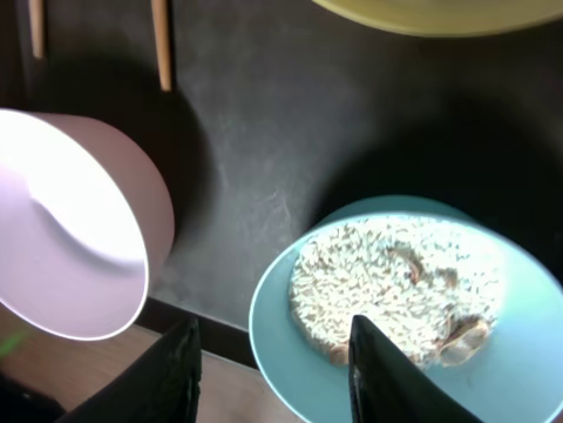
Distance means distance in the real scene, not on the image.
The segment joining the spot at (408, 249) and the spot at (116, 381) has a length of 134mm.
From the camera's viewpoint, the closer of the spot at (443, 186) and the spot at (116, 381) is the spot at (116, 381).
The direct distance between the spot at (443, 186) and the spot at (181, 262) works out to 143mm.
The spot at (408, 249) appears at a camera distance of 169mm.
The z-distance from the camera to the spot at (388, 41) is 148mm.
